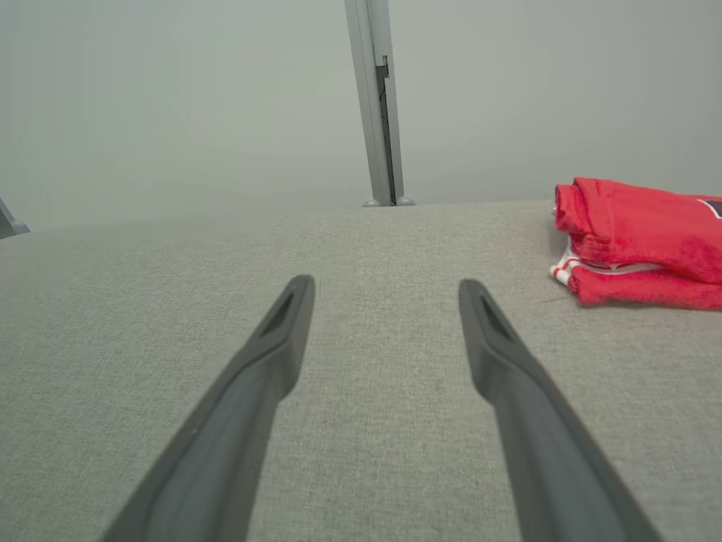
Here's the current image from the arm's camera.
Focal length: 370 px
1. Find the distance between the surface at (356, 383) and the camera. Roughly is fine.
23 centimeters.
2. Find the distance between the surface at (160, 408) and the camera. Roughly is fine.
24 centimeters.
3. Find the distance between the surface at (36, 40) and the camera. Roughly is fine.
70 centimeters.
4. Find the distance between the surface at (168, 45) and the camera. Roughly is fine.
66 centimeters.
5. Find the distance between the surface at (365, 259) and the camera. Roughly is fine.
34 centimeters.
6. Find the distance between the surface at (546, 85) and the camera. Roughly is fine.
57 centimeters.
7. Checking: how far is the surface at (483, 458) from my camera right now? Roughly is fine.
18 centimeters.
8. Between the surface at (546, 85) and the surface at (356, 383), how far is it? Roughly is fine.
59 centimeters.
